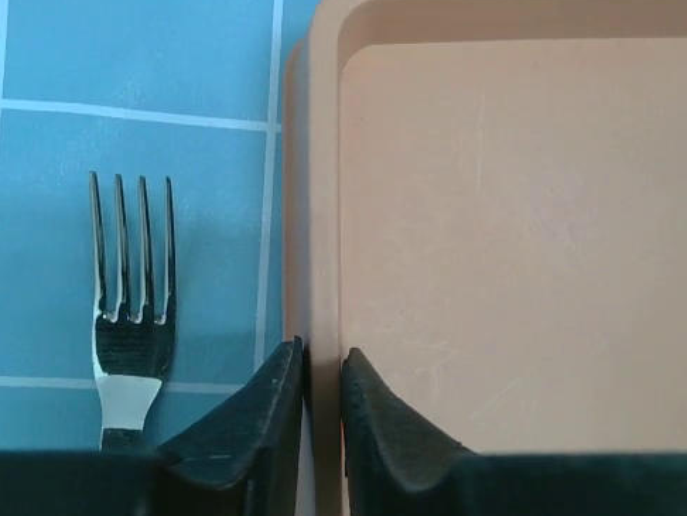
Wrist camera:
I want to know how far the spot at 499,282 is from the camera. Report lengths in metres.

0.176

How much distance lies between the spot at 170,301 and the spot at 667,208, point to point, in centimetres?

16.2

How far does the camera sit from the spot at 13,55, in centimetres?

16.4

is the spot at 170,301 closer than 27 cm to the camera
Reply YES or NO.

YES

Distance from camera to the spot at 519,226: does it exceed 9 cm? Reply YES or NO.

YES

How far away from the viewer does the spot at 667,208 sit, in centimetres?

18.4

